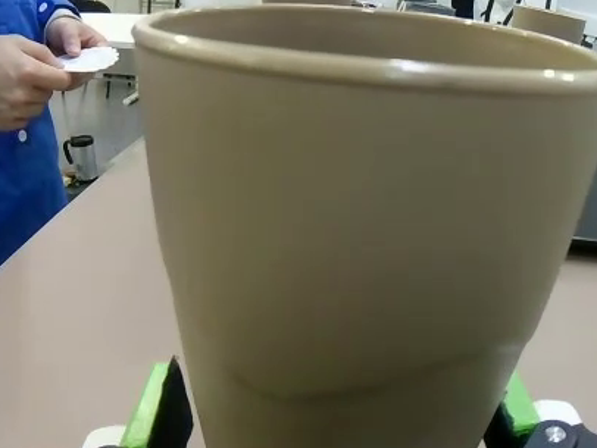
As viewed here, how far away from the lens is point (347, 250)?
6.5cm

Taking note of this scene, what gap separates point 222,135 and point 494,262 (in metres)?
0.040

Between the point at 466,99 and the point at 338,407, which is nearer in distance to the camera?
the point at 466,99

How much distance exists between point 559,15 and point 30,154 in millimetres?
589

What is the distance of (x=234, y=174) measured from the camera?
63 millimetres

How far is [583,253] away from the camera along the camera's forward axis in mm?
355

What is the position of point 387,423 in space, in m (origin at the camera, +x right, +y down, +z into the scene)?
(0.014, 0.034, 0.085)

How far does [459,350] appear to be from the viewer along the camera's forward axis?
78mm

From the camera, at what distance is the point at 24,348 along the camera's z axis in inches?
9.08

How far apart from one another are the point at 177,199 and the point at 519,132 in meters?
0.045

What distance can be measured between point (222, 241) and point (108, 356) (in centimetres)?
19.4

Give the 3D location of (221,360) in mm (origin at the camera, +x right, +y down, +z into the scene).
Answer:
(-13, 22, 84)

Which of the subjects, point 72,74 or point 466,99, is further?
point 72,74

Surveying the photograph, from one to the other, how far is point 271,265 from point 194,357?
32mm

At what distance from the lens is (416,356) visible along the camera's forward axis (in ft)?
0.250

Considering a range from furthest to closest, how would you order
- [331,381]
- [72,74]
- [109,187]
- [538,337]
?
[72,74], [109,187], [538,337], [331,381]

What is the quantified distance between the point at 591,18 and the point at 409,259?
8.569 feet

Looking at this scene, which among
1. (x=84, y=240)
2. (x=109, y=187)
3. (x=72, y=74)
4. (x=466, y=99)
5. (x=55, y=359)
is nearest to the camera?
(x=466, y=99)

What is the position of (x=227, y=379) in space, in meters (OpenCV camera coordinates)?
(-0.012, 0.026, 0.086)

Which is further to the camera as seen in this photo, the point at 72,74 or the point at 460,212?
the point at 72,74

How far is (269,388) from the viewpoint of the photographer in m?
0.082

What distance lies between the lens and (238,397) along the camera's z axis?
3.41 inches

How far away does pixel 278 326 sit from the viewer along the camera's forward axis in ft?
0.241
